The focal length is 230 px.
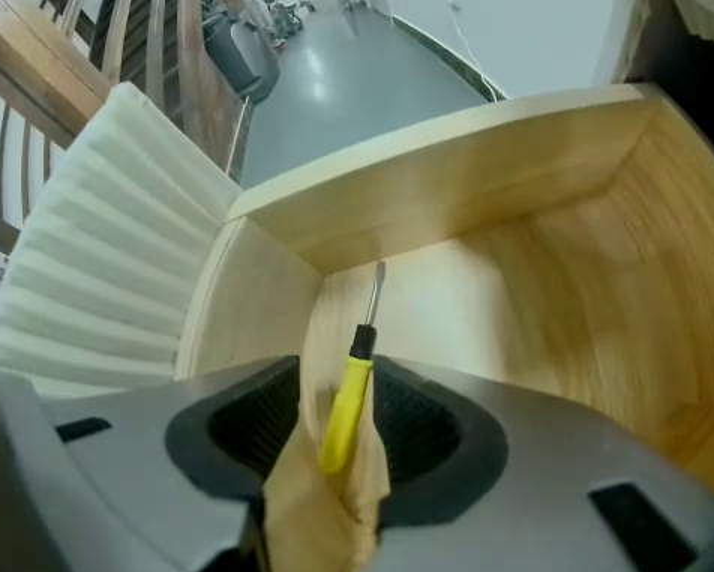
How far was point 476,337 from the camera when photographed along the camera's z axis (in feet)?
0.469

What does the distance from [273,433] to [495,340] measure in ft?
0.448

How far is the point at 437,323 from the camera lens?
0.502 ft

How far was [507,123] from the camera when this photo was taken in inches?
3.28

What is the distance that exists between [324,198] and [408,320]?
0.099 metres

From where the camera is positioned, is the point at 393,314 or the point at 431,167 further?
the point at 393,314

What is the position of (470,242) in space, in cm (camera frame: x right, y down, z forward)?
(8.5, -3.1, 16.1)

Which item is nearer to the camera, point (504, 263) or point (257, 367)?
point (257, 367)

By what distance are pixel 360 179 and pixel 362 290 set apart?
90 millimetres

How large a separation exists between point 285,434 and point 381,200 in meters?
0.129

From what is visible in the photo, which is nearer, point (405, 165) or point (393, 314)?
point (405, 165)

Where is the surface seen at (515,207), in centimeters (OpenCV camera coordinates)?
(12.0, -5.4, 14.7)

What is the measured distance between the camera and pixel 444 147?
3.71 inches

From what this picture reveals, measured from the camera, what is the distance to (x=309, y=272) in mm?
171

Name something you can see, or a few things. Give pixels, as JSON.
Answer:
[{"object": "screwdriver", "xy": [351, 377]}, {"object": "open wooden drawer", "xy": [576, 258]}]

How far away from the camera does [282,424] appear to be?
0.093 metres

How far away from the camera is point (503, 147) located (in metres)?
0.098

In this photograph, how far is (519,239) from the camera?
0.149 m
